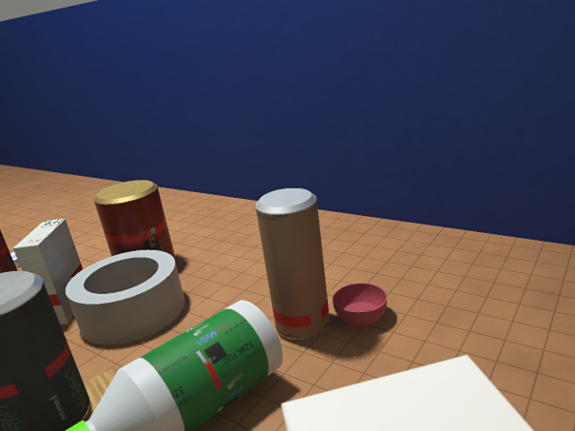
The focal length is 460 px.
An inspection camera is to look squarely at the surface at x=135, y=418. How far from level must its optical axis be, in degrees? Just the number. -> 29
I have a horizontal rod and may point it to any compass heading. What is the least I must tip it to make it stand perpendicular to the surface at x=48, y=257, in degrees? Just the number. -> 0
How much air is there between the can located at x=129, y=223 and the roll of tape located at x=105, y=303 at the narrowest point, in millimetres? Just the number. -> 8
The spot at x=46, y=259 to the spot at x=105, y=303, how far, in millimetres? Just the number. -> 91
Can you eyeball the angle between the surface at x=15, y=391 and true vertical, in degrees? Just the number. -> 0
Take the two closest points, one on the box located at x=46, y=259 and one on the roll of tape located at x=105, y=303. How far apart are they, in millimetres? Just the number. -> 13
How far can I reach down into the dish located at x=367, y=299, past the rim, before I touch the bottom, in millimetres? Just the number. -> 18
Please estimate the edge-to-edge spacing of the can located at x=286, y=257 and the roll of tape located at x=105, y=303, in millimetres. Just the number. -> 113
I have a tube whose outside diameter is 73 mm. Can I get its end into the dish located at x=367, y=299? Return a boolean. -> False
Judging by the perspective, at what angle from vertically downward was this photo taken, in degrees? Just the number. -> 68
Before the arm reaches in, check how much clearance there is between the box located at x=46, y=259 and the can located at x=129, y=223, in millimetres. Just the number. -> 35
